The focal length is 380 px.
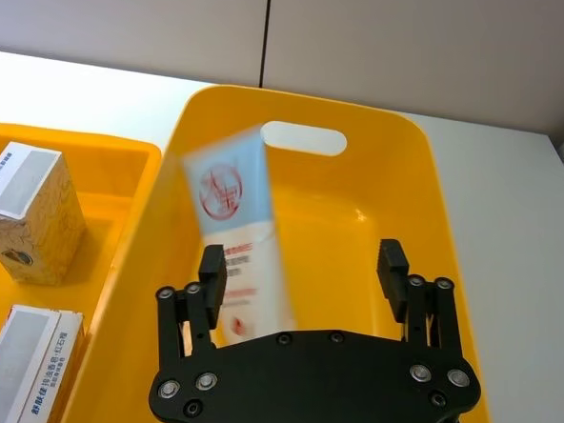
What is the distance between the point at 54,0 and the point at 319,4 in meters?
0.278

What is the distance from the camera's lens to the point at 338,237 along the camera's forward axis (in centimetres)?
35.6

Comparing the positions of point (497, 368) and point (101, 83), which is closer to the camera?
point (497, 368)

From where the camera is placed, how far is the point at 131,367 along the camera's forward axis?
21.0cm

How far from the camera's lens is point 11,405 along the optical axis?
0.545 ft

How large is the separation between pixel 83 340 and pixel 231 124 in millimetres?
183

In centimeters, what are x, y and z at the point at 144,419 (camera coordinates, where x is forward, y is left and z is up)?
(22.6, 8.3, -12.6)

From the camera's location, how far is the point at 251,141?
23.5 cm

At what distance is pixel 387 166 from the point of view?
33.4 centimetres

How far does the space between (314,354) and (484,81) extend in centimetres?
43.6

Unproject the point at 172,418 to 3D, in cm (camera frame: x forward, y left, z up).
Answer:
(9.9, 2.9, -5.5)

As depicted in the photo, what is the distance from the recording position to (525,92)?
435mm

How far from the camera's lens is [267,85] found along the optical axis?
462 millimetres

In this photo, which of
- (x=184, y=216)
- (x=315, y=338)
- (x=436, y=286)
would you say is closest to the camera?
(x=315, y=338)

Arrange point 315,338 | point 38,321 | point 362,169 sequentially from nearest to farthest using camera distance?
point 315,338 < point 38,321 < point 362,169

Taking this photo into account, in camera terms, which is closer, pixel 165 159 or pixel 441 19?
pixel 165 159

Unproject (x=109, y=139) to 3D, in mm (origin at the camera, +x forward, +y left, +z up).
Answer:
(305, 140, 58)

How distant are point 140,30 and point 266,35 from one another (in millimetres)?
139

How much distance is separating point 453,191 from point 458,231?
0.052 metres

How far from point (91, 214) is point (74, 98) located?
0.161 meters

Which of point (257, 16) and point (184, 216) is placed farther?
point (257, 16)

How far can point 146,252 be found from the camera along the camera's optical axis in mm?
220

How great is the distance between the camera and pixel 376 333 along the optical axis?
303mm
